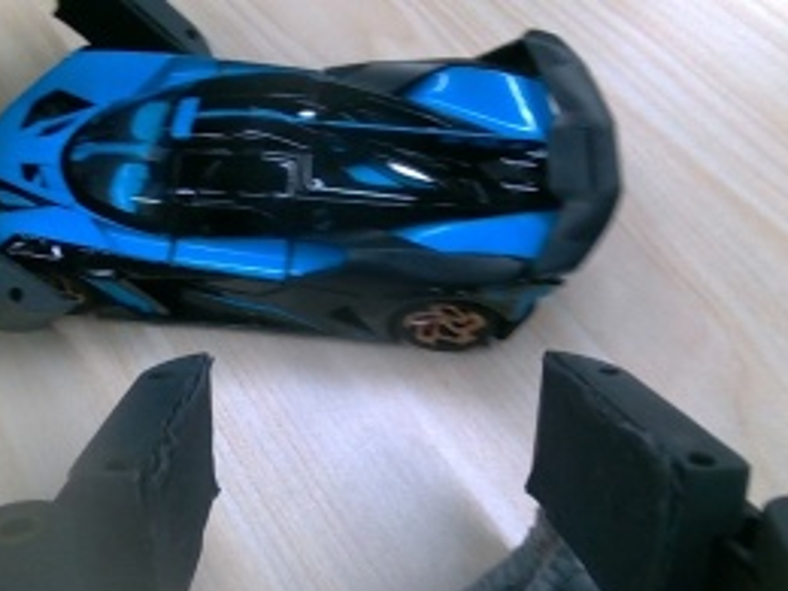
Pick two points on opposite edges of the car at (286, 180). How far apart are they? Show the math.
Actual size ≈ 5.9 cm
Endpoints: (282, 69), (292, 329)
Size in pixels = √((292 - 282)² + (329 - 69)²) = 260 px
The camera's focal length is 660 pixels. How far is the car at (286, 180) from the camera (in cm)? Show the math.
Distance = focal length · actual size / size in pixels = 660 · 5.9 / 260 = 15.0 cm
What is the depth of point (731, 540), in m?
0.068
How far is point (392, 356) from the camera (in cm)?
15.0
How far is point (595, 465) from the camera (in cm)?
8.3
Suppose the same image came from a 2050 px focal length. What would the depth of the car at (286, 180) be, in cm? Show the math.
Distance = focal length · actual size / size in pixels = 2050 · 5.9 / 260 = 46.5 cm
